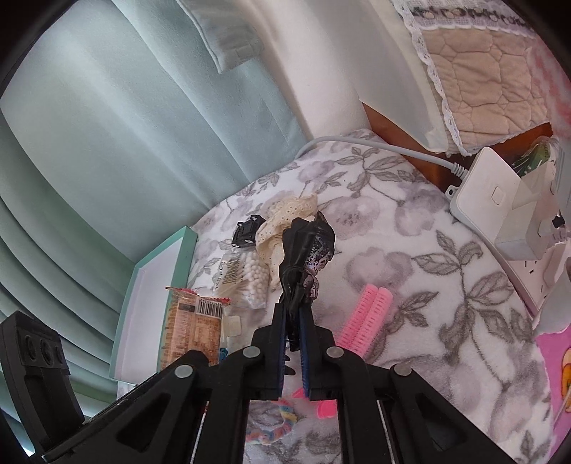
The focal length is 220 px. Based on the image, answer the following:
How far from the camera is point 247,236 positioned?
264mm

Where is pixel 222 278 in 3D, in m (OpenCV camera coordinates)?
(-0.078, 0.031, 0.246)

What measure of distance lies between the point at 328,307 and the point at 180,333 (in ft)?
0.417

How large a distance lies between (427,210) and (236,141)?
29.3 cm

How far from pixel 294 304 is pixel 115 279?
546 millimetres

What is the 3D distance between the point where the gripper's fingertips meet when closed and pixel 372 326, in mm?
62

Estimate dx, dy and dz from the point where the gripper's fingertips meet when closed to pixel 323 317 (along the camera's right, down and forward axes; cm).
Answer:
(2.9, 2.2, 5.8)

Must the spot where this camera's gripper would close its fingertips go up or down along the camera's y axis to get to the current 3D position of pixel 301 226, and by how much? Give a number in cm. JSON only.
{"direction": "up", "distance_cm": 5.3}

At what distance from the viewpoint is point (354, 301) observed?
181 millimetres

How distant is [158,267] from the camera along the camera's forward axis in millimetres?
431

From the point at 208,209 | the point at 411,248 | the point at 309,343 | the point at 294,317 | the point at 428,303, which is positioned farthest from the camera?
the point at 208,209

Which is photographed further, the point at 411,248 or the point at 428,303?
the point at 411,248

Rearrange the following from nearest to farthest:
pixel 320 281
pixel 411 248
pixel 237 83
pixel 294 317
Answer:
pixel 294 317, pixel 411 248, pixel 320 281, pixel 237 83

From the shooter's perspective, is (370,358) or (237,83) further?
(237,83)

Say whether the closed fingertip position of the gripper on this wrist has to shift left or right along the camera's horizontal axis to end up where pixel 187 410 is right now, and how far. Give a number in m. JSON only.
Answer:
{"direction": "left", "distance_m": 0.034}

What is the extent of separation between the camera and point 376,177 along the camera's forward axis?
246 mm

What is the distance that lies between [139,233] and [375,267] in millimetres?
487

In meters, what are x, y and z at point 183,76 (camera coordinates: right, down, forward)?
(-0.145, -0.239, 0.202)

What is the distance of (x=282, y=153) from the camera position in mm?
358

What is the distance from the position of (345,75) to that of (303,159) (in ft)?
0.559

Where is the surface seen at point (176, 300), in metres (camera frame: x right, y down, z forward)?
(-0.087, 0.038, 0.151)

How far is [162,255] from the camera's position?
44.1cm

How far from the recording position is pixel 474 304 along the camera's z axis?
120 mm

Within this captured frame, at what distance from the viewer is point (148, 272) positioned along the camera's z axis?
45.6 cm

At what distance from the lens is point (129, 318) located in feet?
1.275

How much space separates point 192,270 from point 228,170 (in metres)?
0.186

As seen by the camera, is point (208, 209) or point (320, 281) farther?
point (208, 209)
